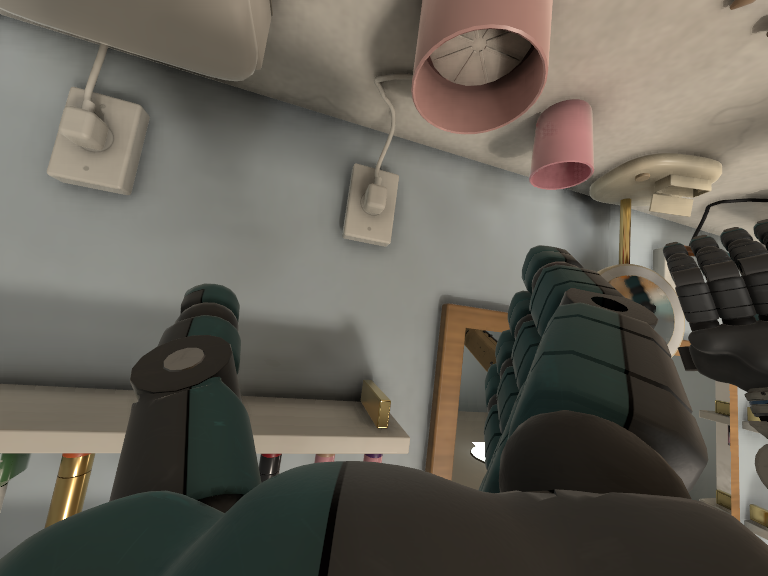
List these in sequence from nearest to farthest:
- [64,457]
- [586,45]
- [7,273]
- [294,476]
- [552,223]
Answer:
[294,476]
[64,457]
[586,45]
[7,273]
[552,223]

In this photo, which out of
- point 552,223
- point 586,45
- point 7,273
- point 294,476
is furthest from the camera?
point 552,223

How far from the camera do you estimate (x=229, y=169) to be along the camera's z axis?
1.274 feet

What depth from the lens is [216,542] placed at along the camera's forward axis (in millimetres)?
26

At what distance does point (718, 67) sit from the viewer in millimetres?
287

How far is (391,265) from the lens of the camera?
17.36 inches

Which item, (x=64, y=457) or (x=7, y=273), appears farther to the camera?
(x=7, y=273)

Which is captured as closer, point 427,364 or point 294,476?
point 294,476

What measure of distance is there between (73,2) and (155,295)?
272 mm

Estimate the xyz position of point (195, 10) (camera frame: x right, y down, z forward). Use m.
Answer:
(-0.139, -0.204, 0.205)

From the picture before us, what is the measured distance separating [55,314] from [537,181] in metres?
0.63

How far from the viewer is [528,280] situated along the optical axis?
143mm

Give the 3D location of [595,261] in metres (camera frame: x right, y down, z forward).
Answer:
(0.422, -0.053, 0.557)

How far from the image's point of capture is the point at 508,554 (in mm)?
26

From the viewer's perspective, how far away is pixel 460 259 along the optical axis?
475 mm

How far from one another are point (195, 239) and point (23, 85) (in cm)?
25.7

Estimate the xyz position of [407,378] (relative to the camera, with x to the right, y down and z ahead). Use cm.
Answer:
(3.7, 14.1, 43.4)

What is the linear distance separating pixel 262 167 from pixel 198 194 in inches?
3.63

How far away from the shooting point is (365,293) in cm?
42.6

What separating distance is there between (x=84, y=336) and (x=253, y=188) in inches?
10.61

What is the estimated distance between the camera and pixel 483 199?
497mm

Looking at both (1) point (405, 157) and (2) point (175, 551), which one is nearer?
(2) point (175, 551)

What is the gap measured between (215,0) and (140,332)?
1.148ft
